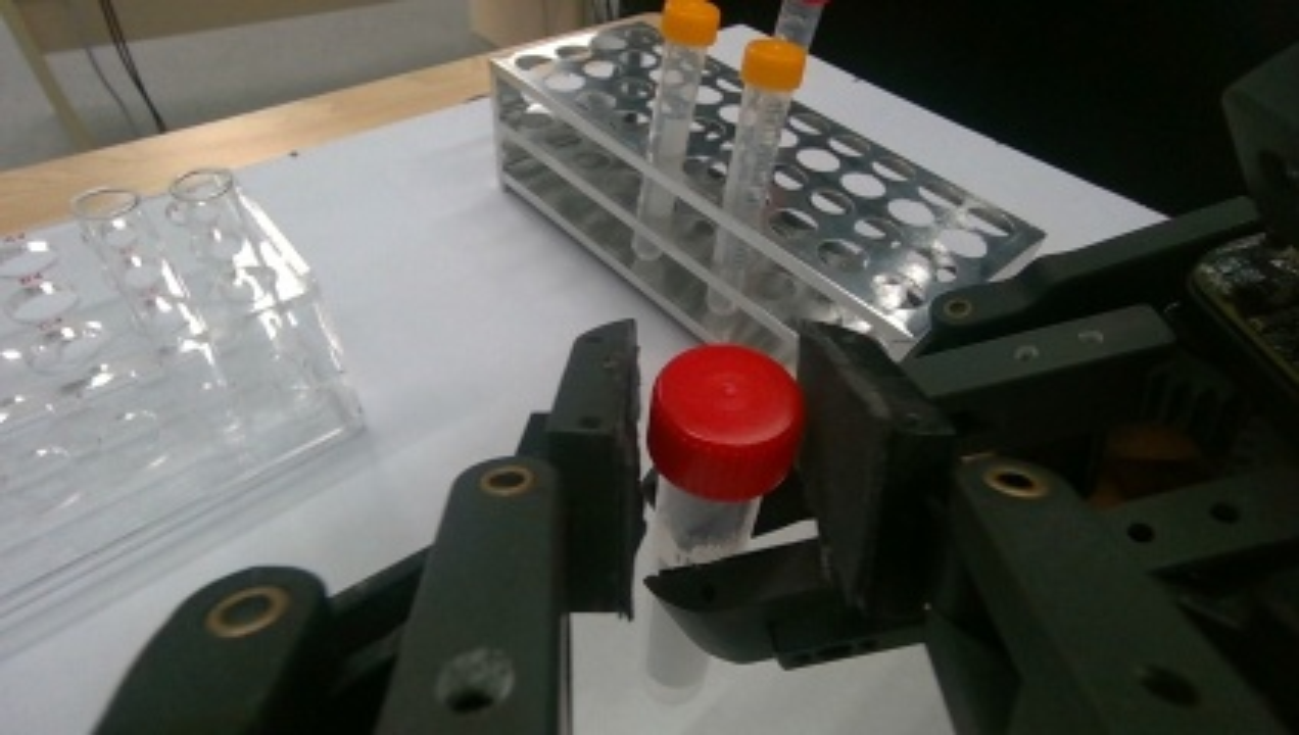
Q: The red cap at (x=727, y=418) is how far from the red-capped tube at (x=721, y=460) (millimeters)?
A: 6 millimeters.
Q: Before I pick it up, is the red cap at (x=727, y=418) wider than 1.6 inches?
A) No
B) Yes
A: A) No
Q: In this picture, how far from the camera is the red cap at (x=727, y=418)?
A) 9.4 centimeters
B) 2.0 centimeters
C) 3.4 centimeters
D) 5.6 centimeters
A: A) 9.4 centimeters
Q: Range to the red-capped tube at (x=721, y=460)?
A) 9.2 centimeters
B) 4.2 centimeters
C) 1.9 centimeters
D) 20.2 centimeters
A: A) 9.2 centimeters
